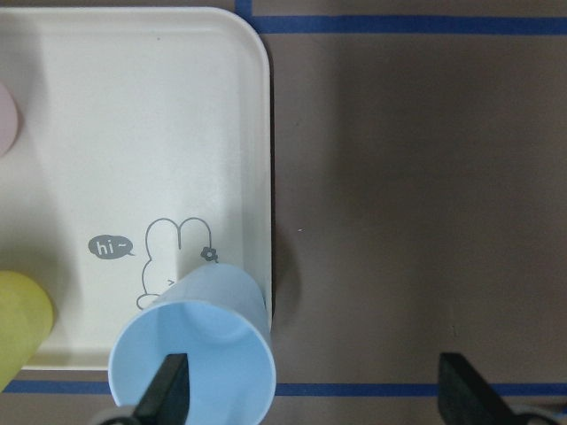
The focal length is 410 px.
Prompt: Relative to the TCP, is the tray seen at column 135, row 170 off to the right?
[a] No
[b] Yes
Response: a

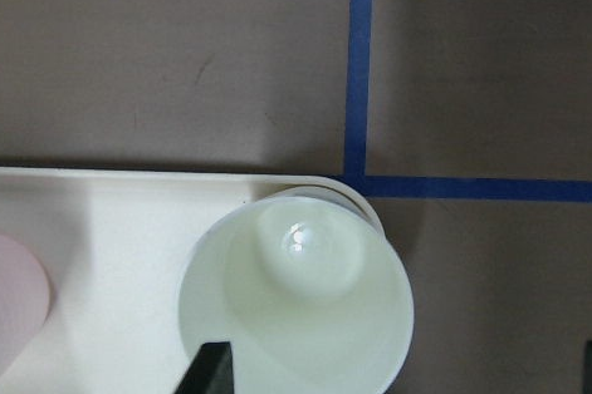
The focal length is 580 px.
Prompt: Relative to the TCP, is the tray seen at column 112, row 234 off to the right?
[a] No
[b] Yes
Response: a

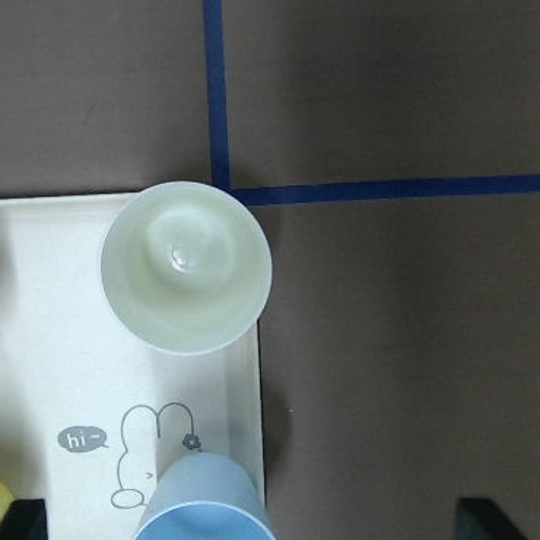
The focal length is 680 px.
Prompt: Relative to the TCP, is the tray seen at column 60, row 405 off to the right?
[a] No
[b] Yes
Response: a

